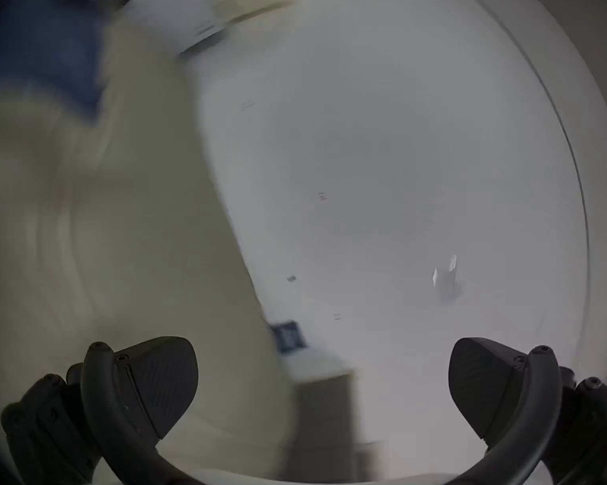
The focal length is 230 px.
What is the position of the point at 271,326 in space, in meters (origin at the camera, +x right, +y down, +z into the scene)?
(-0.177, 0.448, 1.153)

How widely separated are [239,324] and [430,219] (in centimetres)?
102.0

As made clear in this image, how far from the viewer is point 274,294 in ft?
3.736

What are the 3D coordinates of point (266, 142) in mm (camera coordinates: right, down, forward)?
(-197, -511, 1086)

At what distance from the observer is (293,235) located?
1.107 m

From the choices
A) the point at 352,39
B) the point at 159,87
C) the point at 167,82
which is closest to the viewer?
the point at 159,87

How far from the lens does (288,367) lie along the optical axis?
3.820 feet

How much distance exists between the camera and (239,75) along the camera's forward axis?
42.31 inches

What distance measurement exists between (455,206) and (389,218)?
1.281ft

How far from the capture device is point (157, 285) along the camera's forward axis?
0.468 metres

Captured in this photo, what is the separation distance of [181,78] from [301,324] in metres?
1.417

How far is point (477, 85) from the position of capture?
917 mm

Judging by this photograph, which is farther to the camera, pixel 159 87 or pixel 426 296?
pixel 426 296

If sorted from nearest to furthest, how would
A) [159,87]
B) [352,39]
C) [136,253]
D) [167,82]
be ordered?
[136,253] → [159,87] → [167,82] → [352,39]

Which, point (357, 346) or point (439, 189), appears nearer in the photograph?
point (439, 189)

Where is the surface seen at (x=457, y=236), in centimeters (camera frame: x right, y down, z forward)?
(82.3, -2.4, 102.2)

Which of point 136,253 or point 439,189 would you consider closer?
point 136,253

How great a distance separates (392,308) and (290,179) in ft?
2.781

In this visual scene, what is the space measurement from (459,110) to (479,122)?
0.159m

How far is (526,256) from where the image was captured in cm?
96.7

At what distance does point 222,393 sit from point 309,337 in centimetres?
66.7

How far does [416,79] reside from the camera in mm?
971

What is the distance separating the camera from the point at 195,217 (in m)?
0.756
